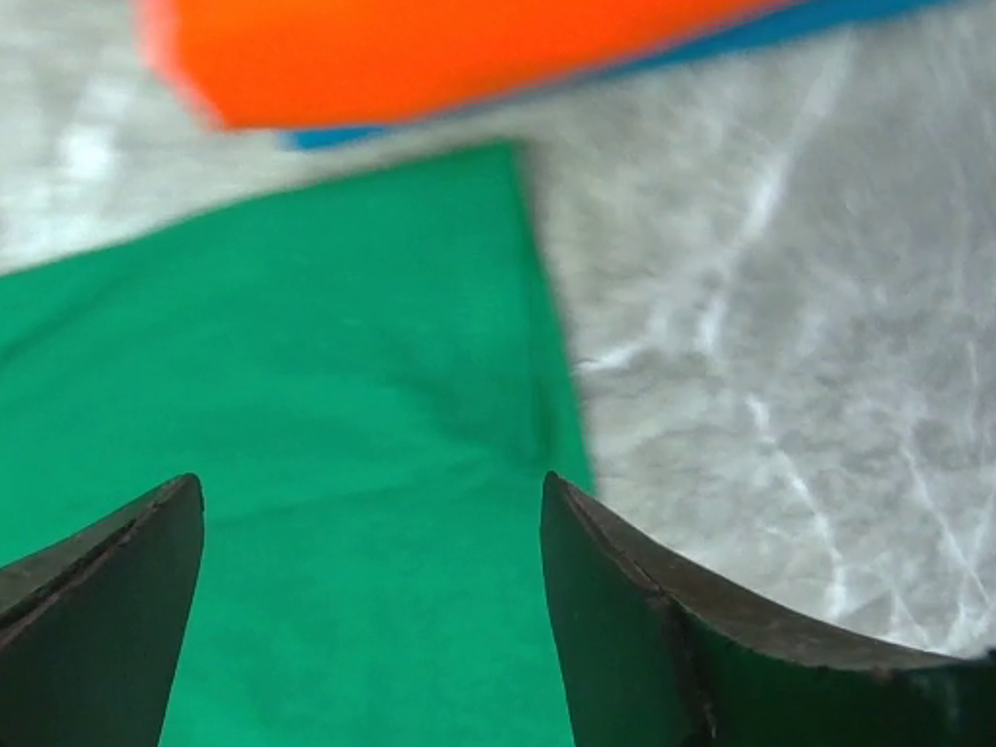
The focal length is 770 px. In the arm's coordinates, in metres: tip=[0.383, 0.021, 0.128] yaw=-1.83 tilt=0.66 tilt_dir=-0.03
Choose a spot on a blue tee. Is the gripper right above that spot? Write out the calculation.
Blue tee: at (847, 2)
Where the gripper would land: (441, 377)
Offset right in the image ≈ 0.108 m
Offset up in the image ≈ 0.107 m
Image right, in the arm's axes = (cos(yaw), sin(yaw)) = (cos(-1.83), sin(-1.83)) = (-0.256, -0.967)
Image up, in the arm's axes = (-sin(yaw), cos(yaw)) = (0.967, -0.256)
Move = offset right · image right + offset up · image up = 0.108 · (-0.256, -0.967) + 0.107 · (0.967, -0.256) = (0.076, -0.132) m
Goal = tip + move = (0.383, 0.021) + (0.076, -0.132) = (0.459, -0.111) m
Length of the move = √(0.076² + (-0.132)²) = 0.152 m
Lined up (within 0.02 m)? 0.152 ≥ 0.02, so no
